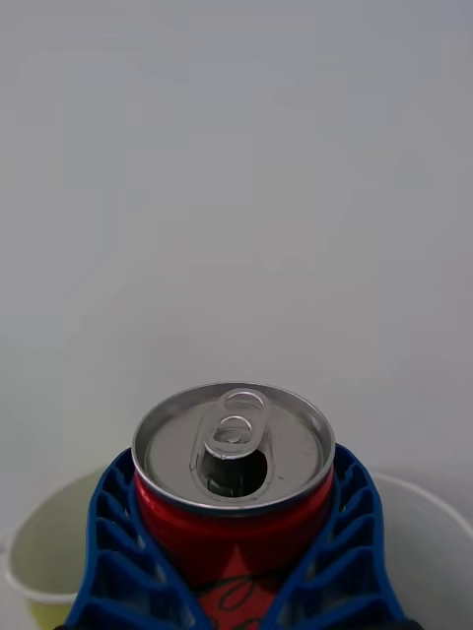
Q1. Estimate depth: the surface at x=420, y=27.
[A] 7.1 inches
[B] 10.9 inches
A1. [B] 10.9 inches

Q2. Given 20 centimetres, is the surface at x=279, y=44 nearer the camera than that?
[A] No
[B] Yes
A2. [A] No

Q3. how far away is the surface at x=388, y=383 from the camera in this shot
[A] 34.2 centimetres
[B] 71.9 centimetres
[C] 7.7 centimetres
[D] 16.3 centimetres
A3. [A] 34.2 centimetres

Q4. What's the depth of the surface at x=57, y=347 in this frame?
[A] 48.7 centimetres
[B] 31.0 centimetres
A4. [A] 48.7 centimetres

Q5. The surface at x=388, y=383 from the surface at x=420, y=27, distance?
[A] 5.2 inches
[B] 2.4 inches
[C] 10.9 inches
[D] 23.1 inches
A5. [C] 10.9 inches

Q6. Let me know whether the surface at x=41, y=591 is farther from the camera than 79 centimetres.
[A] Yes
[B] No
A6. [B] No

